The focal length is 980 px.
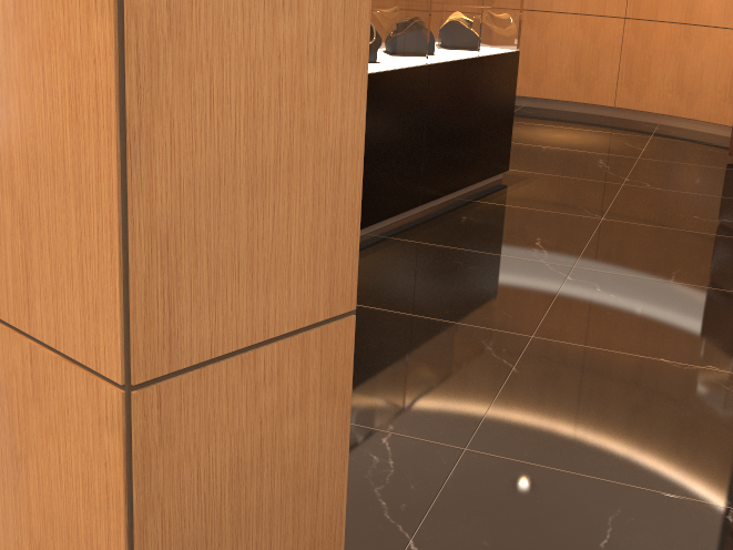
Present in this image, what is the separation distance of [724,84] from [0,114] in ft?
26.9

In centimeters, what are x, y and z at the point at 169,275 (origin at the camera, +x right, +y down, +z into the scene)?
(-24, 0, 118)

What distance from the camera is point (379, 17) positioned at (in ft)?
15.6

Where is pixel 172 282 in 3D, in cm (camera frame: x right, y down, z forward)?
(-23, 1, 119)

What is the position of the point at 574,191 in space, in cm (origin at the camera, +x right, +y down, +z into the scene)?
(135, -54, 631)

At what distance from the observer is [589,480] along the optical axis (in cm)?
287

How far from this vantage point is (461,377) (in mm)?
3504

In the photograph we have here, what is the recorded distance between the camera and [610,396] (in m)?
3.41

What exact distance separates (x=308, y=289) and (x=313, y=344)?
0.09 metres

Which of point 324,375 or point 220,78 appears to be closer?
point 220,78

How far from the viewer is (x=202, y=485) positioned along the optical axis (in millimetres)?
1317

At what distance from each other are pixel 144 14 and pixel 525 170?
595 centimetres

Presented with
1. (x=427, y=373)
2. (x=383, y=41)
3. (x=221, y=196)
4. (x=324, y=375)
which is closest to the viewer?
(x=221, y=196)

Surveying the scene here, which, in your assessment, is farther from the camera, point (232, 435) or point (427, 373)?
point (427, 373)

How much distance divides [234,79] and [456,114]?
4614mm

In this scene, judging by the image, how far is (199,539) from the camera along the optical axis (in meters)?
1.34

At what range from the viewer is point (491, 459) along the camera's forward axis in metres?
2.96

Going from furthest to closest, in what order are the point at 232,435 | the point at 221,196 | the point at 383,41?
1. the point at 383,41
2. the point at 232,435
3. the point at 221,196

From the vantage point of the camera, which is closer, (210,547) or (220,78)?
(220,78)

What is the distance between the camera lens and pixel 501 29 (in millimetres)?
6001

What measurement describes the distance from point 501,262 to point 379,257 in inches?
23.6

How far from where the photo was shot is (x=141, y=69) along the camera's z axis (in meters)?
1.08

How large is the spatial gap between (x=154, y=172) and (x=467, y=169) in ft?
16.3
